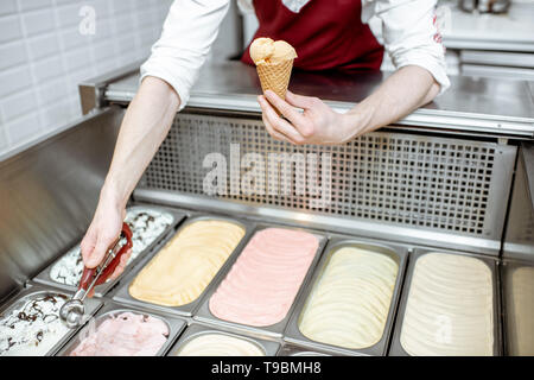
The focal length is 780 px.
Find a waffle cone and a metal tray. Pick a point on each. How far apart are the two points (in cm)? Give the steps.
Waffle cone: pixel (275, 76), depth ≈ 116.5 cm
Metal tray: pixel (112, 283), depth ≈ 136.8 cm
Offset in the image plane ≈ 43.8 cm
Depth offset = 136.8 - 116.5 = 20.3 cm
Straight-line distance = sqrt(offset in the image plane^2 + depth offset^2) = sqrt(43.8^2 + 20.3^2) = 48.3 cm
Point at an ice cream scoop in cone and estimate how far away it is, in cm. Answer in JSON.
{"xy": [273, 64], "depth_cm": 114.1}
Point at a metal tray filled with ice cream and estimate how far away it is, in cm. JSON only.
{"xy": [141, 241], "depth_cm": 148.1}
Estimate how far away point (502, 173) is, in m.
1.316
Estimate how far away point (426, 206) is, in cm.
139.7
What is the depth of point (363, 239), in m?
1.458
